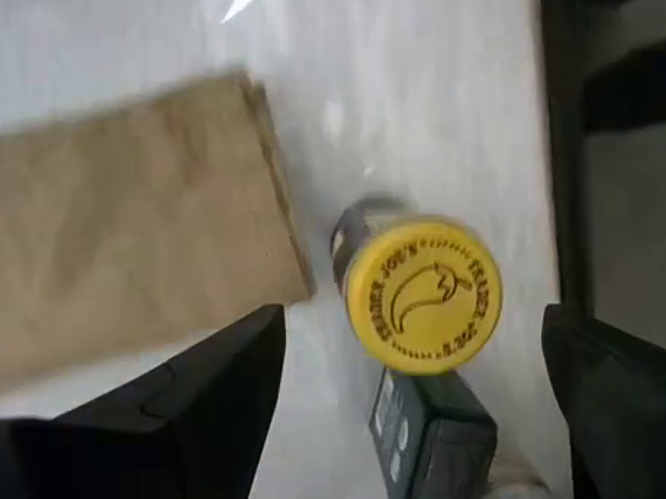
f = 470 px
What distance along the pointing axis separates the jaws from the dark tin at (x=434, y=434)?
2.2 in
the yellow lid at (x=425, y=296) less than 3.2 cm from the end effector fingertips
no
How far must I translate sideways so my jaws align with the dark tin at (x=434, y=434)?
right: 0.5 in
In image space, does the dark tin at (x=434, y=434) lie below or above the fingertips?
below
